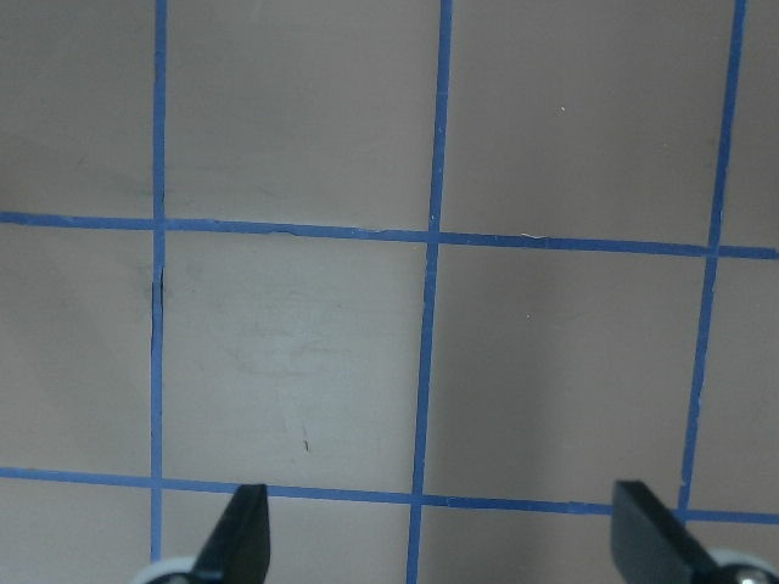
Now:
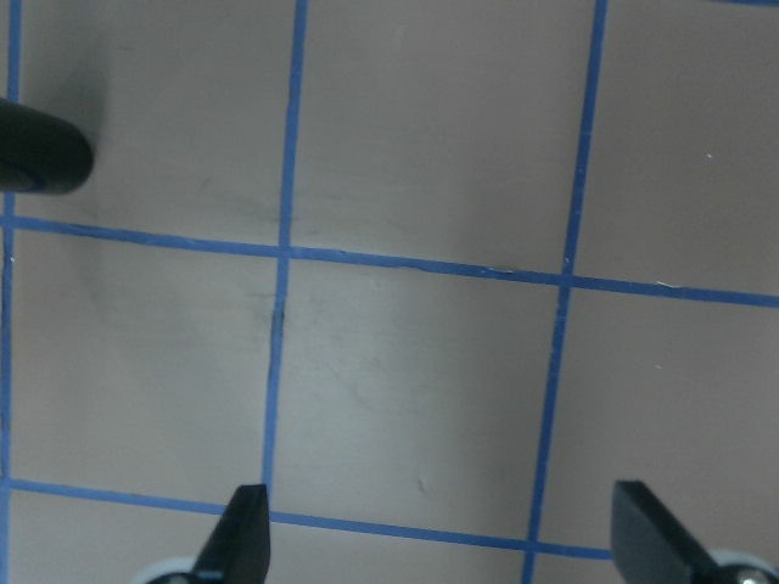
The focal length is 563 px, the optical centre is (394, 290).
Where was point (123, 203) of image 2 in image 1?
[2, 185]
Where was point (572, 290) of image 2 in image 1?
[440, 246]
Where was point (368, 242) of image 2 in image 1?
[239, 210]
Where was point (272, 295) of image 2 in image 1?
[150, 266]
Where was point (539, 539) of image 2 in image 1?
[424, 492]
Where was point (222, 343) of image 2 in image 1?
[105, 316]
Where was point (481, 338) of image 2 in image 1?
[355, 298]
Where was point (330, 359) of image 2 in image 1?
[211, 326]
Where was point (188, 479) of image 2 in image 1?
[81, 452]
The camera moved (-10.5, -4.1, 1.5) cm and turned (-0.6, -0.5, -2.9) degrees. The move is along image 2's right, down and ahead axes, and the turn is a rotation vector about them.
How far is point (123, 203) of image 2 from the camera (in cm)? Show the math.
Same point in image 1: (2, 185)
Lens distortion: small
Corrected for the turn = (2, 185) rotated by (0.6, 0.5, 2.9) degrees = (14, 160)
Disparity in x = 14 − 123 = -109 px
Pixels from centre = 14 − 394 = -380 px
Depth = (focal length × move right − pixels from centre × move ahead) / disparity = (563 × (-10.5) − (-380) × 1.5) / (-109) = (-5911.5 − (-570)) / (-109) = -5341.5 / (-109) = 49.0 cm
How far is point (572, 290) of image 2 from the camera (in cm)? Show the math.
Same point in image 1: (440, 246)
Lens distortion: small
Corrected for the turn = (440, 246) rotated by (0.6, 0.5, 2.9) degrees = (447, 243)
Disparity in x = 447 − 572 = -125 px
Pixels from centre = 447 − 394 = 53 px
Depth = (focal length × move right − pixels from centre × move ahead) / disparity = (563 × (-10.5) − 53 × 1.5) / (-125) = (-5911.5 − 79.5) / (-125) = -5991 / (-125) = 47.9 cm
